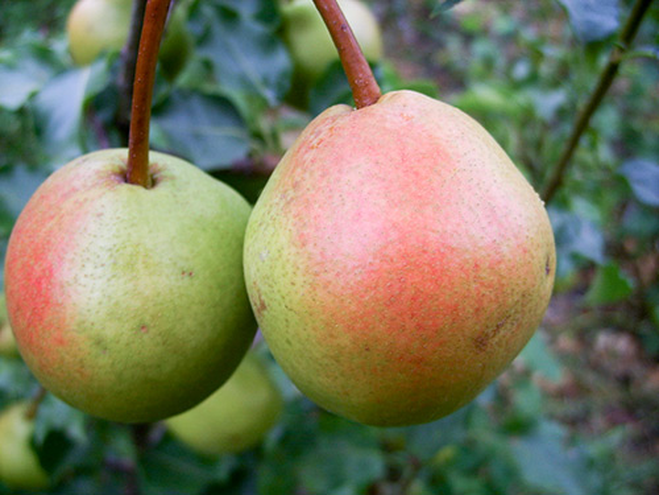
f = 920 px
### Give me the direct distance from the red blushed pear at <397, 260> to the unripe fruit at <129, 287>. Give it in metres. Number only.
0.066

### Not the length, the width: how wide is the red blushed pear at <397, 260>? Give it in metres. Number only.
0.070

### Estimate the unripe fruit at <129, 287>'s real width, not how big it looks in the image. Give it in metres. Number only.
0.067

